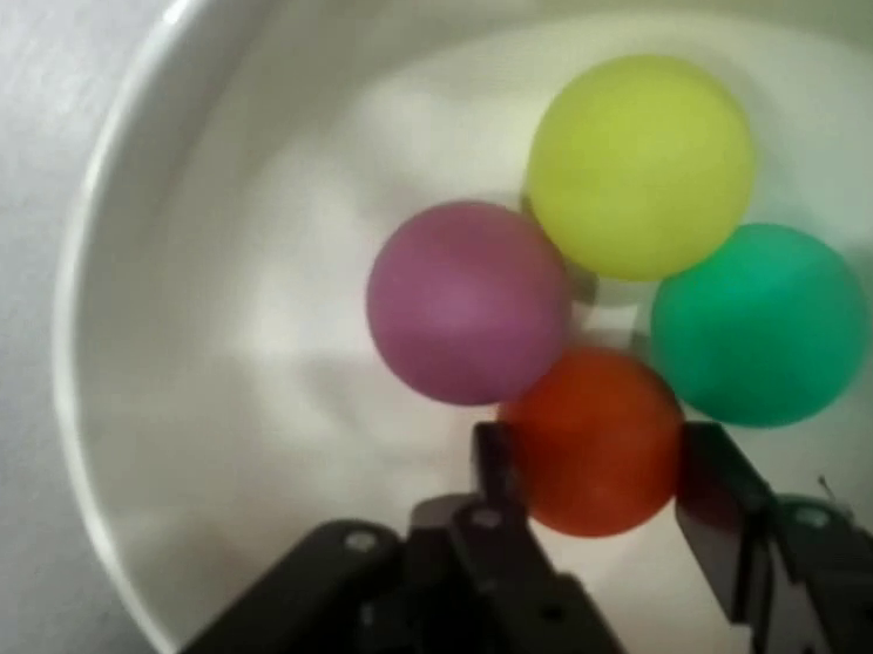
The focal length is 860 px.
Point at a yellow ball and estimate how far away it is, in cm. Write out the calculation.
Pixel: (642, 167)
Opposite edges: (559, 249), (723, 86)
Apparent size = √((723 - 559)² + (249 - 86)²) = 231 px
Actual size ≈ 4.0 cm
Distance = focal length × actual size / apparent size = 860 × 4.0 / 231 = 14.9 cm
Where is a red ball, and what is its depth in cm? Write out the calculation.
Pixel: (601, 447)
Opposite edges: (536, 382), (657, 514)
Apparent size = √((657 - 536)² + (514 - 382)²) = 179 px
Actual size ≈ 3.5 cm
Distance = focal length × actual size / apparent size = 860 × 3.5 / 179 = 16.8 cm
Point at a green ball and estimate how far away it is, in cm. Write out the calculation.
Pixel: (762, 324)
Opposite edges: (676, 393), (851, 268)
Apparent size = √((851 - 676)² + (393 - 268)²) = 215 px
Actual size ≈ 4.0 cm
Distance = focal length × actual size / apparent size = 860 × 4.0 / 215 = 16.0 cm
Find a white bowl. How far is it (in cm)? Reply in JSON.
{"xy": [195, 319], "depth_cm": 16.3}
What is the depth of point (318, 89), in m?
0.149
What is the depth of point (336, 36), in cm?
13.6
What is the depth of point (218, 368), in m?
0.175
